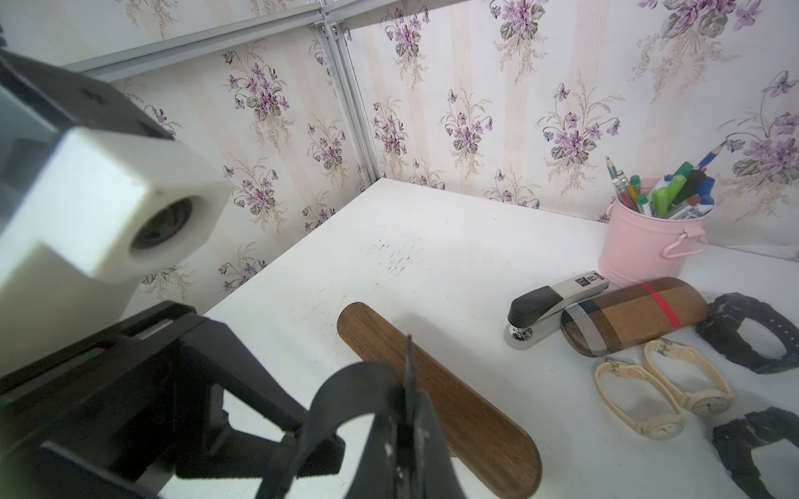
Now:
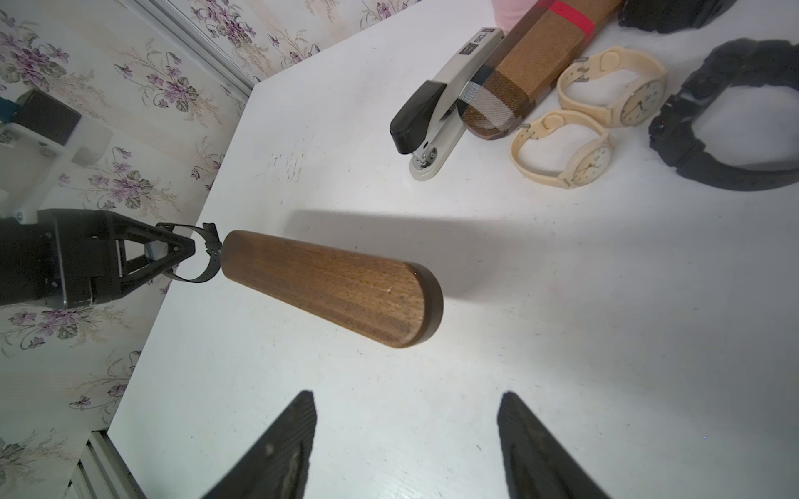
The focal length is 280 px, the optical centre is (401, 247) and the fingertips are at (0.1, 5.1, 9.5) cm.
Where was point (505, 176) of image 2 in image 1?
[584, 388]
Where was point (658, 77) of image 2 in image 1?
[726, 397]
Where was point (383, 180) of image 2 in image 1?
[476, 324]
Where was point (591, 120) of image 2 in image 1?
[669, 394]
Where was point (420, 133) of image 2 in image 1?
[532, 319]
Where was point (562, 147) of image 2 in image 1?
[637, 396]
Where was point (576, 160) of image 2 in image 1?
[656, 421]
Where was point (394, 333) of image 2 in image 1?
[501, 483]
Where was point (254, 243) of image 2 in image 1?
[381, 326]
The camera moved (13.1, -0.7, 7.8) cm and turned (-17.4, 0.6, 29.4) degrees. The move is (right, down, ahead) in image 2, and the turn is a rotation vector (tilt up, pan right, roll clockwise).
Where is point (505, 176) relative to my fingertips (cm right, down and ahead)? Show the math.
In image 1: (584, 388)
Lens distortion: small
Without the rotation = (584, 388) rotated by (17.4, -0.6, -29.4) degrees = (594, 198)
Parallax in x = 594 - 505 = 89 px
Pixels from centre = 594 - 401 = 193 px
Depth = (focal length · move right - pixels from centre · move ahead) / parallax = (280 · 13.1 - 193 · 7.8) / 89 = (3668 - 1505.4) / 89 = 2162.6 / 89 = 24.3 cm
Right of the camera ≈ 9.0 cm
Down from the camera ≈ -5.7 cm
From the fingertips = (right, down, depth) - fingertips = (9.0, -5.7, 24.3) - (0.1, 5.1, 9.5) = (8.9, -10.8, 14.8) cm
Is that point where the fingertips would close? no
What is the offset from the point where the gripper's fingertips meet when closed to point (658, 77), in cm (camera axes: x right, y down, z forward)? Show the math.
In image 1: (726, 397)
Lens distortion: small
Without the rotation = (726, 397) rotated by (17.4, -0.6, -29.4) degrees = (722, 138)
Parallax in x = 722 - 658 = 64 px
Pixels from centre = 722 - 401 = 321 px
Depth = (focal length · move right - pixels from centre · move ahead) / parallax = (280 · 13.1 - 321 · 7.8) / 64 = (3668 - 2503.8) / 64 = 1164.2 / 64 = 18.2 cm
Right of the camera ≈ 16.7 cm
Down from the camera ≈ -10.3 cm
From the fingertips = (right, down, depth) - fingertips = (16.7, -10.3, 18.2) - (0.1, 5.1, 9.5) = (16.6, -15.4, 8.7) cm
Is that point where the fingertips would close? no
